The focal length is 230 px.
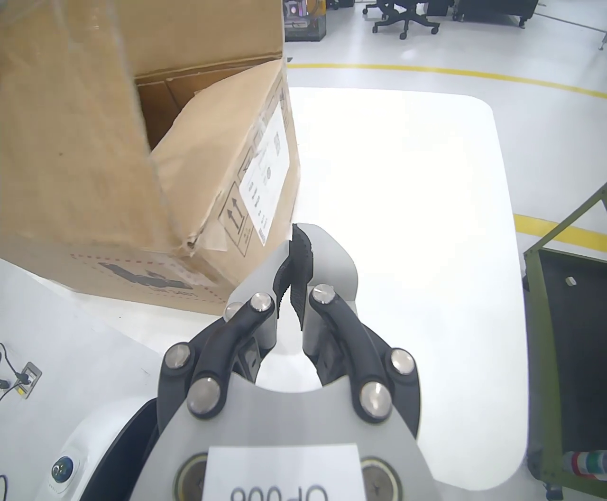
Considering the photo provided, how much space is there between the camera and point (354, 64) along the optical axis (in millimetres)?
1818

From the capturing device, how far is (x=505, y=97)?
133.9cm

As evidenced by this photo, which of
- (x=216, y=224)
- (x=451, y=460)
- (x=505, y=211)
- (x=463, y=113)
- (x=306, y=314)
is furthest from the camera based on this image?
(x=463, y=113)

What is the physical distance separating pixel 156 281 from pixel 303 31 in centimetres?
296.2

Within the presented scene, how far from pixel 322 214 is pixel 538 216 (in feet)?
3.788

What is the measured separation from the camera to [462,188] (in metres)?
0.306

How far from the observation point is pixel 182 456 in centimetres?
4.8

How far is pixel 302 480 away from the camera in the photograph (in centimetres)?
4.5

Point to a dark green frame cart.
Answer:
(565, 331)

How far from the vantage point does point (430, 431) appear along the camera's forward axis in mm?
181

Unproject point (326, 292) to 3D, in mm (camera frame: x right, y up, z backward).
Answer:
(12, -19, -86)

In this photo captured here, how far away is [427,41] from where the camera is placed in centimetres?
190.2

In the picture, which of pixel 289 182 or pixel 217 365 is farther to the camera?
pixel 289 182

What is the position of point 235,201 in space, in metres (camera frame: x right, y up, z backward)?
(-0.042, 0.030, -0.163)

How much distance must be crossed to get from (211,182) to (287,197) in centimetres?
15.1

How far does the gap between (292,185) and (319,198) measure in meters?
0.050

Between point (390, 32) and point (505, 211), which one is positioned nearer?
point (505, 211)

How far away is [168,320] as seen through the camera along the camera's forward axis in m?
0.263
